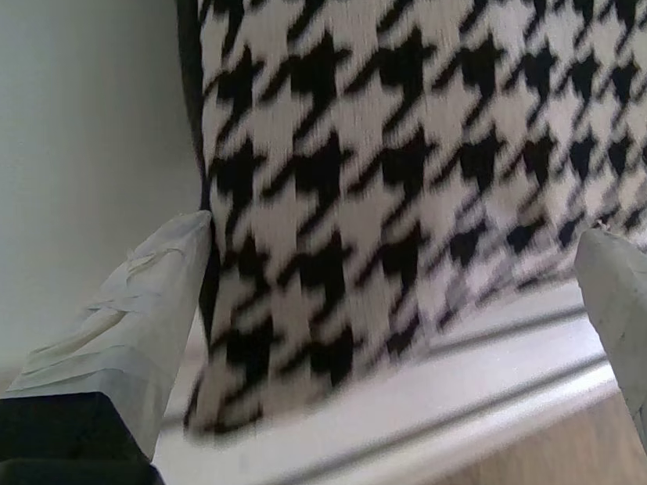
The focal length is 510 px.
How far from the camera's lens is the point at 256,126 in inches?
5.82

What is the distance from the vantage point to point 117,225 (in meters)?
0.197

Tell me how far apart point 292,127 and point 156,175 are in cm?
8.1

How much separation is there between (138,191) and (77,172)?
0.022 meters

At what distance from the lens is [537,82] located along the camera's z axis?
16.7cm

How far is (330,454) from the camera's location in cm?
24.7

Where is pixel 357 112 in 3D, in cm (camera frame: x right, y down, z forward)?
(1.0, -3.7, 14.6)

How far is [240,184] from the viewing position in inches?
5.88

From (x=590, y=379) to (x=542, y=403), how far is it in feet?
0.211

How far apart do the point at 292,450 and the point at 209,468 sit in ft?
0.133

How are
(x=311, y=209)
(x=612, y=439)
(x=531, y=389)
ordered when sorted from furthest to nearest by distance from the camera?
1. (x=612, y=439)
2. (x=531, y=389)
3. (x=311, y=209)

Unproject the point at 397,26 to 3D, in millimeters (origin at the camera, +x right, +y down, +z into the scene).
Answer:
(21, -61, 146)

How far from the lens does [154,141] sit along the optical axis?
0.667 feet

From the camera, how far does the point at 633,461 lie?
519 millimetres

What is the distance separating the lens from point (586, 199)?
0.186m

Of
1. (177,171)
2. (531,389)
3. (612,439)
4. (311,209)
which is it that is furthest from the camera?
(612,439)

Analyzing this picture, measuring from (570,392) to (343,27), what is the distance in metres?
0.336

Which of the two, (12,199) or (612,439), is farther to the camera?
(612,439)

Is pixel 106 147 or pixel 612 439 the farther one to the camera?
pixel 612 439

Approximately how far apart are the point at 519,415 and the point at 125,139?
0.962ft

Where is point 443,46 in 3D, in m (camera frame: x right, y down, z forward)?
(0.036, -0.058, 0.151)

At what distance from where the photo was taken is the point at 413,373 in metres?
0.280
